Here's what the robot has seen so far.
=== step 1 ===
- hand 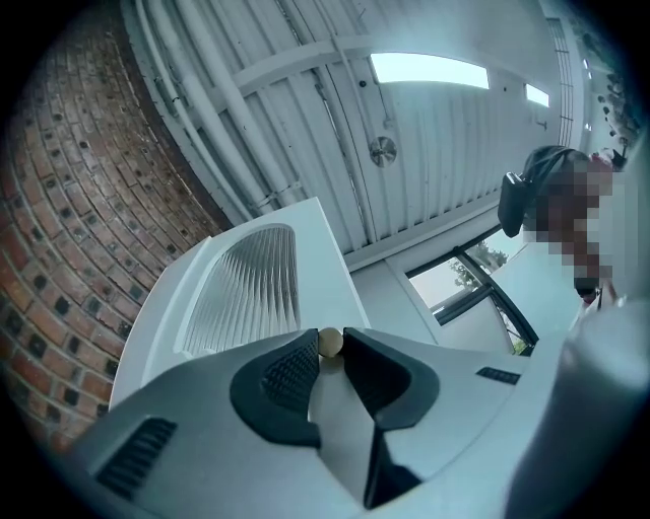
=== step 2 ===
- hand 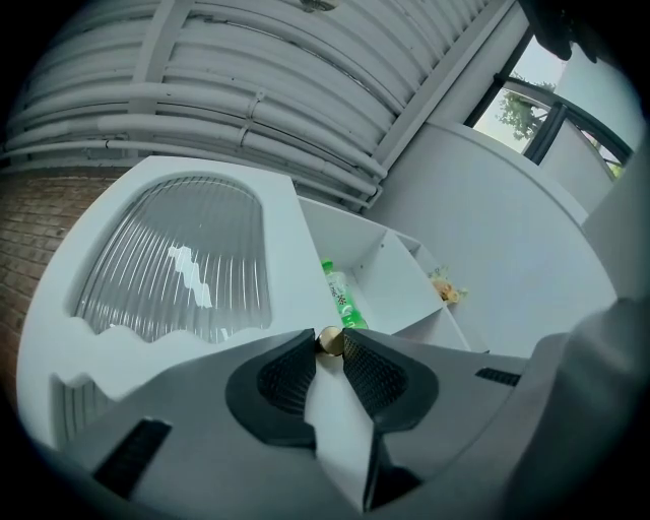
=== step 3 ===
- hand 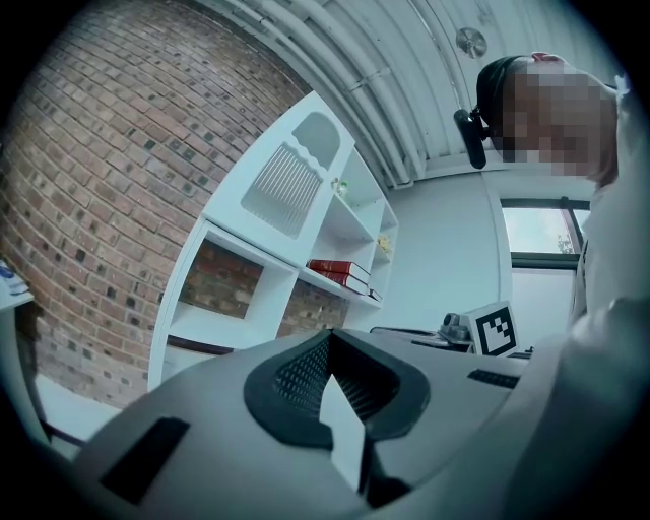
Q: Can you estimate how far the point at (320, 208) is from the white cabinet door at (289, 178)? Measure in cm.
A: 13.8
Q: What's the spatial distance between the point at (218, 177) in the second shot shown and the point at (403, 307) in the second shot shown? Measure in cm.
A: 57.1
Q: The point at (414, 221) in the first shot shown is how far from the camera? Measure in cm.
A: 171.1
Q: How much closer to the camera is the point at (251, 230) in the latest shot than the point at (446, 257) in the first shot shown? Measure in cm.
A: 136.8
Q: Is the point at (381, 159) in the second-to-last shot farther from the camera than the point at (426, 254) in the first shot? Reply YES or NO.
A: NO
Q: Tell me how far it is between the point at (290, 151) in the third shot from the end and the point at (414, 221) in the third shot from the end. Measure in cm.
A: 156.5
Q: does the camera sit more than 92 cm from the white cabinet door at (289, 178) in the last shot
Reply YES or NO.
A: NO
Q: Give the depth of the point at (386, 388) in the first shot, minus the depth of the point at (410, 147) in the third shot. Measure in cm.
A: -94.4
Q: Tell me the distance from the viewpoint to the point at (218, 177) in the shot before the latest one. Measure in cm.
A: 17.0
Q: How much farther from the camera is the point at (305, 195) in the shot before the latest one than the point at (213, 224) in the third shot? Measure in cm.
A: 82.8
